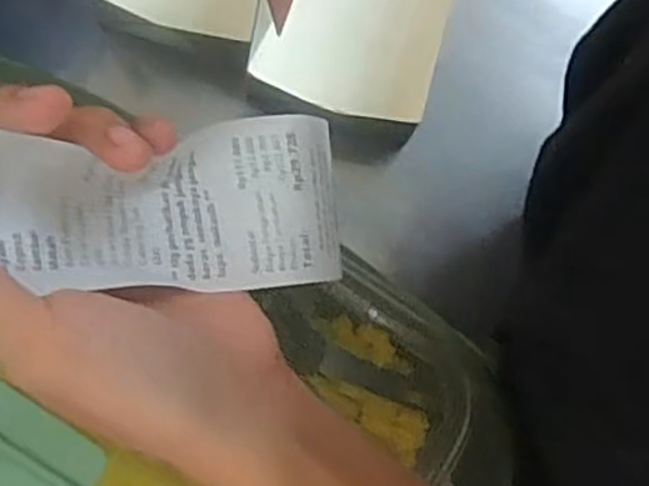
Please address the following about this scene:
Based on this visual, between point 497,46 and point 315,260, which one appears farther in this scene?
point 497,46

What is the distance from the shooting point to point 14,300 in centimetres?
18.8

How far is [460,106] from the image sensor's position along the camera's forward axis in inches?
20.90

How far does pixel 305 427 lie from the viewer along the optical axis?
0.791 ft

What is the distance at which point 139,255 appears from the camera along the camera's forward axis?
9.25 inches

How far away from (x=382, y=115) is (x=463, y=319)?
0.141 metres

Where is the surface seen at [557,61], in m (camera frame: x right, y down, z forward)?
(0.154, -0.121, 0.532)

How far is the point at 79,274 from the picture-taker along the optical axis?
222 mm

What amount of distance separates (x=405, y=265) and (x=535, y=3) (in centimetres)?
20.1

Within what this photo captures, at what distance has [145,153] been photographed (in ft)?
0.680

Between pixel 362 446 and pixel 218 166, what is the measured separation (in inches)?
4.07

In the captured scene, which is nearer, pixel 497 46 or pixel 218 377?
pixel 218 377

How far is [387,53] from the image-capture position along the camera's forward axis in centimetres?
50.3

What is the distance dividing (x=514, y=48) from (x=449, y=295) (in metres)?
0.172

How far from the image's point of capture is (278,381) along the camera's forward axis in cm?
23.7

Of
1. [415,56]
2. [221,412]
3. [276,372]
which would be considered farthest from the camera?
[415,56]

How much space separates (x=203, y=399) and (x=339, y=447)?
0.206ft

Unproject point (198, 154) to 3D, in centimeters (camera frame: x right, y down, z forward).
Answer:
(-4.1, -2.9, 25.0)

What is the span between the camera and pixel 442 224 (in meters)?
0.526

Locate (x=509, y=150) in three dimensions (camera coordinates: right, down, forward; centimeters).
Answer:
(12.3, -6.2, 53.4)

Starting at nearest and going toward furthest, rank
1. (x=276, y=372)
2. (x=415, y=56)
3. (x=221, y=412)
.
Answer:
(x=221, y=412), (x=276, y=372), (x=415, y=56)

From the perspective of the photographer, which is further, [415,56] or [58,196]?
[415,56]

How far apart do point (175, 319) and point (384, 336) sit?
10.22 inches
